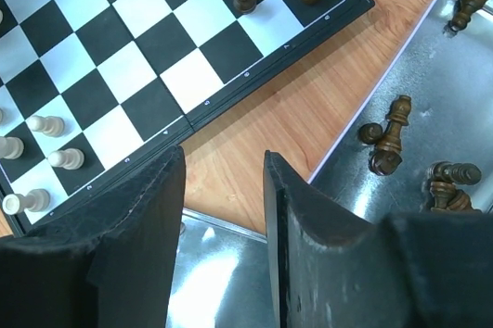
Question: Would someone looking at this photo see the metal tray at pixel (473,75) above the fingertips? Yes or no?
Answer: Yes

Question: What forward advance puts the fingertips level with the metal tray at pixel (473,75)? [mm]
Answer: 121 millimeters

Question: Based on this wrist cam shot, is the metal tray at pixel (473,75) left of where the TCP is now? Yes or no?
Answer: No

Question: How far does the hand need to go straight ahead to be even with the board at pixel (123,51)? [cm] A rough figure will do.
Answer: 15 centimeters

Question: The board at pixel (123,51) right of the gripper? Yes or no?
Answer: No

